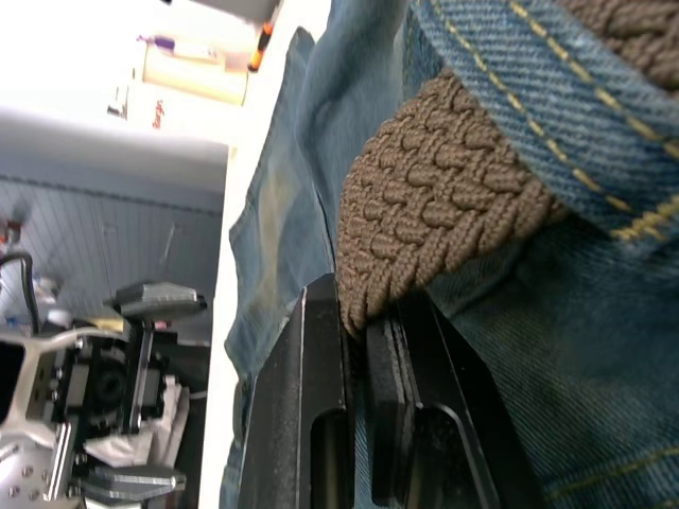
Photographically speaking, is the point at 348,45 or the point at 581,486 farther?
the point at 348,45

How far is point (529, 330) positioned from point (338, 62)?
169mm

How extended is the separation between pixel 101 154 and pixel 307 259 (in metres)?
0.850

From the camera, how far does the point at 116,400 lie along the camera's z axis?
21.3 centimetres

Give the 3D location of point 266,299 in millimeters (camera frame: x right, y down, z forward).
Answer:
(-57, 39, 336)

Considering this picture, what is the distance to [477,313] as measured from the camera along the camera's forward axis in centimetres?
9.7

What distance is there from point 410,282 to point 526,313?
3.7 cm

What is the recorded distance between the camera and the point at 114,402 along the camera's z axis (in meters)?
0.211

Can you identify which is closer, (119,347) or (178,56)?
(119,347)

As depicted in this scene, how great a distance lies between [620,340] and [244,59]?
2.719 feet

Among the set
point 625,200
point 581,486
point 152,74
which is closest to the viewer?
point 625,200

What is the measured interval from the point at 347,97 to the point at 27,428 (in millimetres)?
224

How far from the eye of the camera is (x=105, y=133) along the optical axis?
2.802 ft

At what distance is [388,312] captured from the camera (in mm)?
69

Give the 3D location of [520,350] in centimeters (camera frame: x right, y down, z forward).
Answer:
(4.0, 2.1, 8.8)

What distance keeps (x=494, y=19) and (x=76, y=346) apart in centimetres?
23.6

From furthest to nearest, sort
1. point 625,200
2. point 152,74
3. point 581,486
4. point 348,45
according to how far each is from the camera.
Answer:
point 152,74 > point 348,45 > point 581,486 > point 625,200

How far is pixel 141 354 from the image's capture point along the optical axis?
0.219m

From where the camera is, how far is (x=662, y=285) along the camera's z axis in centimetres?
6.1

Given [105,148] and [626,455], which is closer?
[626,455]

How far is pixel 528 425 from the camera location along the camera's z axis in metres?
0.088

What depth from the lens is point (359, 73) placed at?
0.195 meters

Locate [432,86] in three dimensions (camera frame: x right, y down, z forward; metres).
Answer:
(0.018, -0.030, 0.075)
